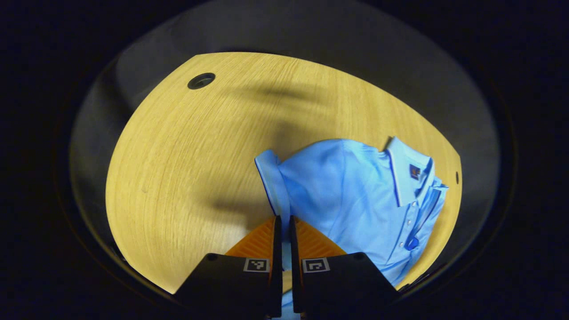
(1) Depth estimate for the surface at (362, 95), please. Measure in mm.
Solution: 216 millimetres
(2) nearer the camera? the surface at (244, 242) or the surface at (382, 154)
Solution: the surface at (244, 242)
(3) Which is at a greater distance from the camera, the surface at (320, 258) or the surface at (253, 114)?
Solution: the surface at (253, 114)
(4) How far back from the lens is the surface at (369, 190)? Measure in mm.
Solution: 159 millimetres
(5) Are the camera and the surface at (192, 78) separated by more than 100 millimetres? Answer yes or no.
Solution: yes
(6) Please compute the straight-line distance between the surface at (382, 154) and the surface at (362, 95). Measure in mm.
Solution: 139 millimetres
